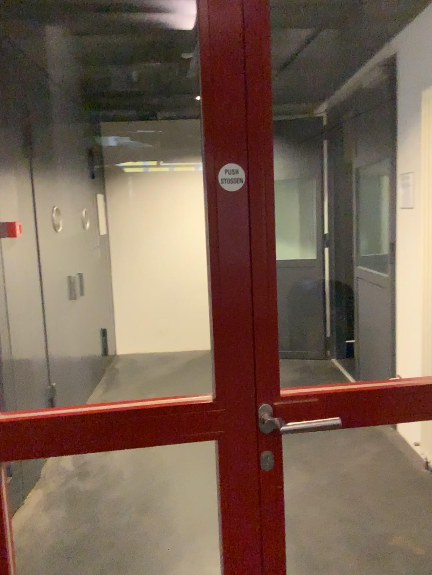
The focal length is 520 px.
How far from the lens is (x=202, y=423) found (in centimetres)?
119

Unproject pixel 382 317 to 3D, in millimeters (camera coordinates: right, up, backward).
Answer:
(1193, -218, -3769)

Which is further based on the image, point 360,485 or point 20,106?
point 20,106

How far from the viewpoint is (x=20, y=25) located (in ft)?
8.82

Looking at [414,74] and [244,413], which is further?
[414,74]

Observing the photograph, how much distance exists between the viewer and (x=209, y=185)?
1137 millimetres

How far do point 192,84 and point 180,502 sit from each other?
2601 mm

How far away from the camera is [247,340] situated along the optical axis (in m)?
1.17

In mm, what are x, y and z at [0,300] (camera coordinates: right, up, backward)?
(-1132, -70, -2743)

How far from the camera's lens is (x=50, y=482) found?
3.08 meters

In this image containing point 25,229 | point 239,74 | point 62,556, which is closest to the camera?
point 239,74

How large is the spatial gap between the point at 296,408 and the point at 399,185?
2297 mm

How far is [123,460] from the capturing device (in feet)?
11.0

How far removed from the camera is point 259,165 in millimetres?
1122

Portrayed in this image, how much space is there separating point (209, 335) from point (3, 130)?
2.13m

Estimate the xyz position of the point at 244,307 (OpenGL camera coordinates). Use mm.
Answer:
(63, -46, -1158)

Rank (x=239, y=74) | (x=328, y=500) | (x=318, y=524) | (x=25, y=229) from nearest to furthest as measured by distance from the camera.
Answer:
(x=239, y=74), (x=318, y=524), (x=328, y=500), (x=25, y=229)

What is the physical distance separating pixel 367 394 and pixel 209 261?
1.61ft

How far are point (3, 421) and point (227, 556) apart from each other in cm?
62

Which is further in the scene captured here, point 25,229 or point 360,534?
point 25,229

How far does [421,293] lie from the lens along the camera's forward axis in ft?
10.4

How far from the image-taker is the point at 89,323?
4.59 m

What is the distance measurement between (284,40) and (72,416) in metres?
2.80
